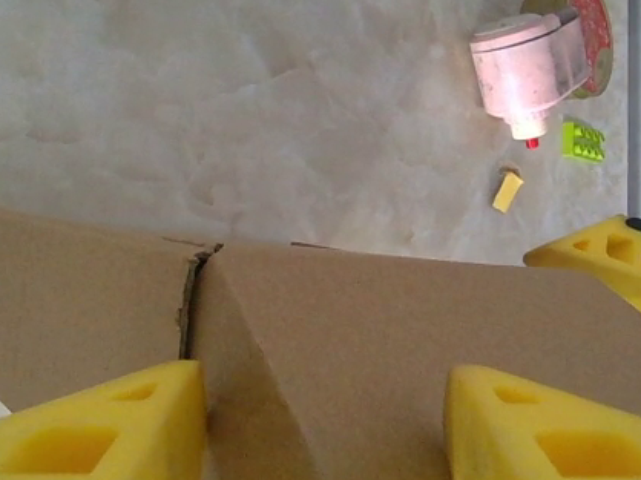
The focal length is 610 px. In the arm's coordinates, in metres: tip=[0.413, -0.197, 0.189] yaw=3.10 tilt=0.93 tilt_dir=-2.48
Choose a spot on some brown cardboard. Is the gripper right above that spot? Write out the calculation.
Brown cardboard: pixel (69, 307)
Where the gripper would land: (324, 393)
Gap right in the image ≈ -0.008 m
Gap up in the image ≈ 0.007 m
Image right, in the arm's axes = (cos(yaw), sin(yaw)) = (cos(3.10), sin(3.10)) = (-0.999, 0.042)
Image up, in the arm's axes = (-sin(yaw), cos(yaw)) = (-0.042, -0.999)
Move = gap right * image right + gap up * image up = -0.008 * (-0.999, 0.042) + 0.007 * (-0.042, -0.999) = (0.008, -0.007) m
New position = tip + move = (0.413, -0.197) + (0.008, -0.007) = (0.421, -0.204) m
Distance to move = sqrt(0.008^2 + (-0.007)^2) = 0.011 m
Lined up (within 0.02 m)? 0.011 < 0.02, so yes
